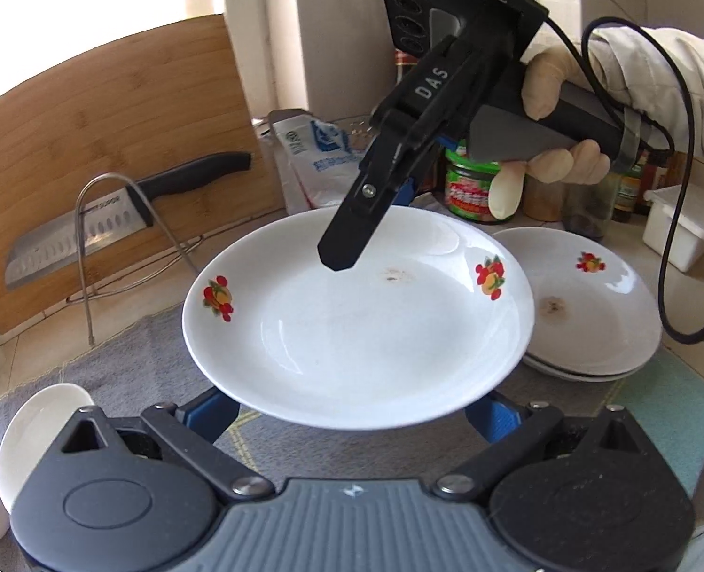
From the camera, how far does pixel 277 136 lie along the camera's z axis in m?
0.39

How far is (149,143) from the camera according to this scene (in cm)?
29.4

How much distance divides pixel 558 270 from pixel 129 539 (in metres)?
0.38

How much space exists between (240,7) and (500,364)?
1.842ft

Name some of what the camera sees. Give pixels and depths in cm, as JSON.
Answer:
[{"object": "grey mat", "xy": [136, 359], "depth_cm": 27.5}]

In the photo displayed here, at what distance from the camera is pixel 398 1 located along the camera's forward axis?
0.15 metres

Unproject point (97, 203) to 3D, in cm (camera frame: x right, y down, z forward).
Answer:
(-24.8, -8.3, 26.9)

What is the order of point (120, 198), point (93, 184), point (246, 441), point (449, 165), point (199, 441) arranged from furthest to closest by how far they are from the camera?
point (449, 165)
point (120, 198)
point (93, 184)
point (246, 441)
point (199, 441)

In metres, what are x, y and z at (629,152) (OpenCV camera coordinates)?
(0.173, -0.086, 0.156)

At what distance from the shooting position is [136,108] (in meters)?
0.28

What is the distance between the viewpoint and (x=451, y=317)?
7.02 inches

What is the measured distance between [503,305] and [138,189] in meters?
0.32

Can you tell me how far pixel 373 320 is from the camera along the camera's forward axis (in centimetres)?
18.3

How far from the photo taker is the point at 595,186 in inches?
13.06

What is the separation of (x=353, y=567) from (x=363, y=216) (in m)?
0.13

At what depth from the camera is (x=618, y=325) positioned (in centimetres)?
25.4

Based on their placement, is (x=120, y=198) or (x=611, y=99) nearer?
(x=611, y=99)

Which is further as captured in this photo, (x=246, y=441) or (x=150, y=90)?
(x=150, y=90)
